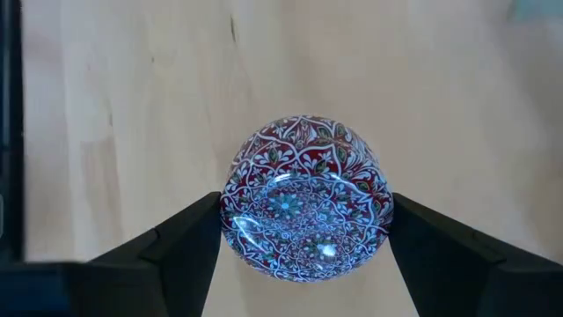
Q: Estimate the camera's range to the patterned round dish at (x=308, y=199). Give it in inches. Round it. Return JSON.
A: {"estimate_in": 4}
